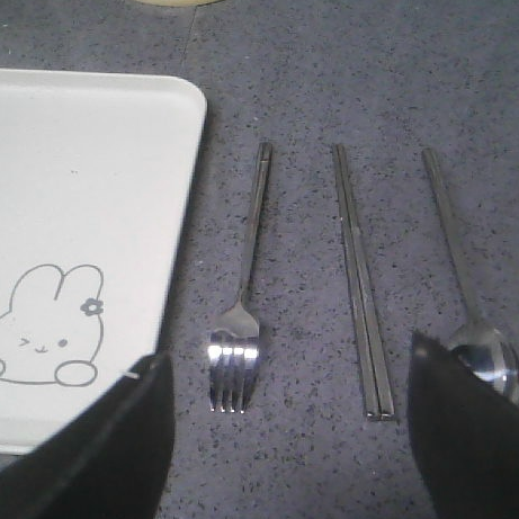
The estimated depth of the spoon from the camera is 0.29 m.
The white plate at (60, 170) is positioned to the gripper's left.
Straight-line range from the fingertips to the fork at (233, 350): 0.17 m.
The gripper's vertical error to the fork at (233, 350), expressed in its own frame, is 0.08 m down.
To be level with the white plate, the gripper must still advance 0.26 m.
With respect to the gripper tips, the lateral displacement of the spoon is 0.10 m to the right.
